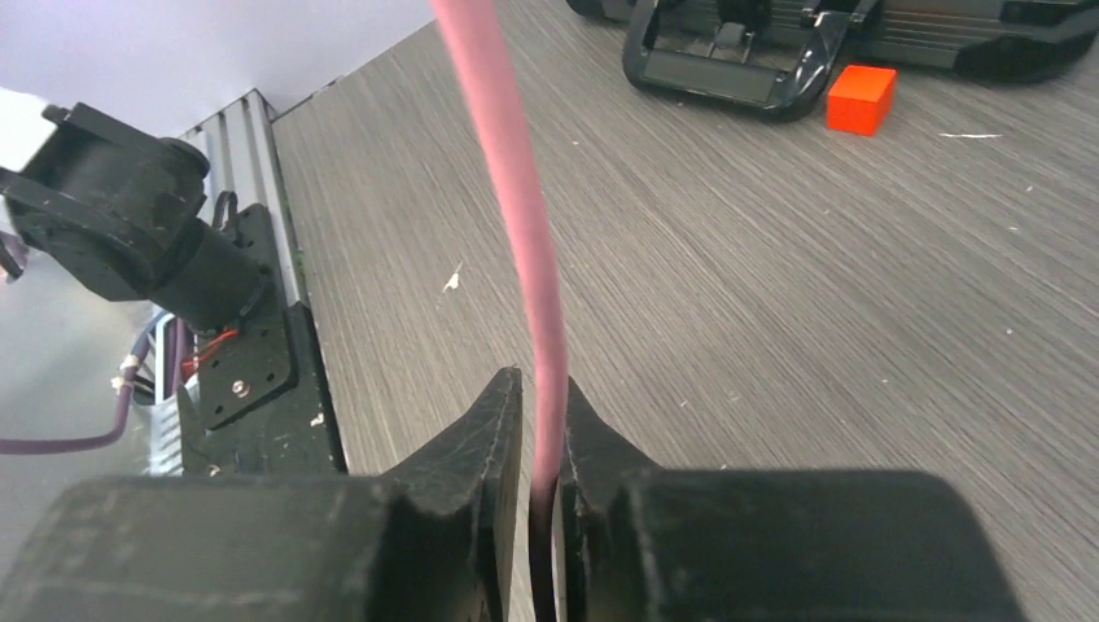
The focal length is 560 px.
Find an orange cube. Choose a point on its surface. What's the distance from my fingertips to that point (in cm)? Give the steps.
Where the fingertips would meet: pixel (531, 386), depth ≈ 14.9 cm
Orange cube: pixel (859, 96), depth ≈ 29.1 cm
Ahead = object depth - fingertip depth = 29.1 - 14.9 = 14.2 cm
Right of the fingertips ≈ 16.9 cm
Down from the fingertips ≈ -13.4 cm
Straight-line distance = √(ahead² + right² + down²) = √(14.2² + 16.9² + (-13.4)²) = 25.8 cm
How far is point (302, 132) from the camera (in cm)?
52.5
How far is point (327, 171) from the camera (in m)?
0.476
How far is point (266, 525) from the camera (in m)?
0.032
